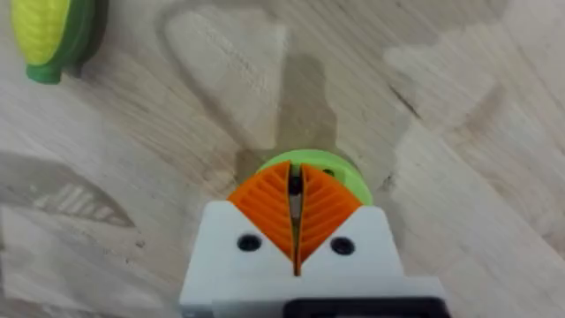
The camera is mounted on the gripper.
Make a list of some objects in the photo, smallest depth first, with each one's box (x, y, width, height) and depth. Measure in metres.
1. toy corn: [11, 0, 85, 84], 0.164 m
2. light green round object: [259, 149, 114, 56], 0.188 m

